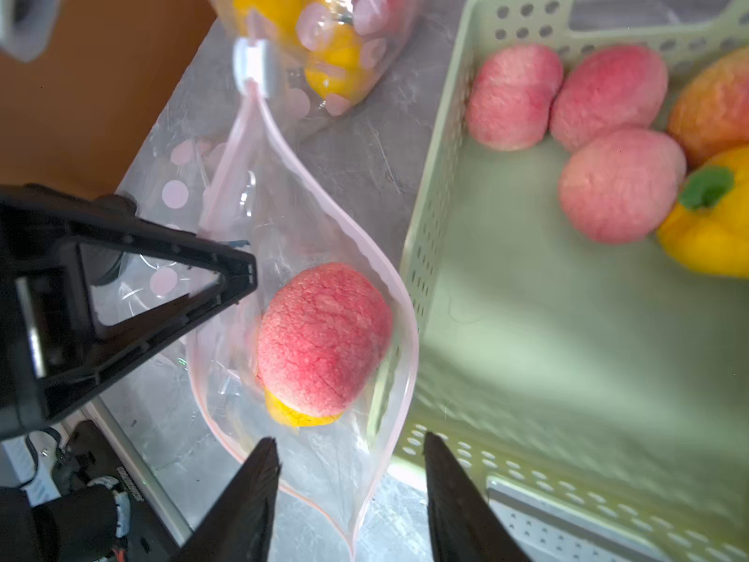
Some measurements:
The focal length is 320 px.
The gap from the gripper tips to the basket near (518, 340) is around 183 millimeters.
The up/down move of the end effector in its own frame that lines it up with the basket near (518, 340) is 55 millimeters down.
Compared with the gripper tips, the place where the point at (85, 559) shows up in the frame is lower.
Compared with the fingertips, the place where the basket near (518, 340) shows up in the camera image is higher.
